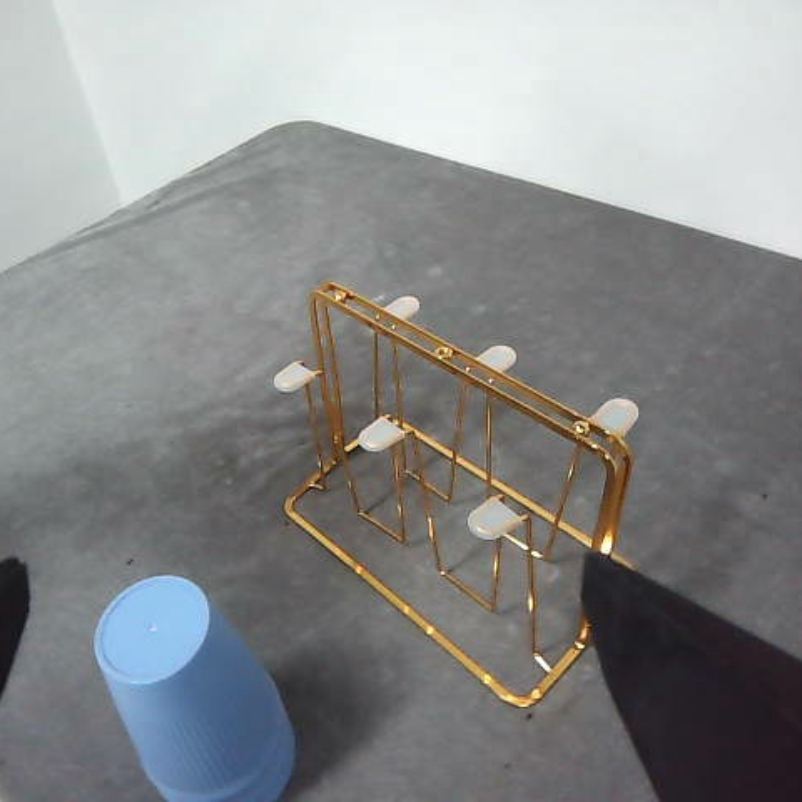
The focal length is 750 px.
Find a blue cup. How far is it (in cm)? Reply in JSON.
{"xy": [199, 705], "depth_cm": 35.9}
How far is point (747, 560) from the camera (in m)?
0.493
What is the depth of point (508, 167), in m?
0.896
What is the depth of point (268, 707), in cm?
41.0
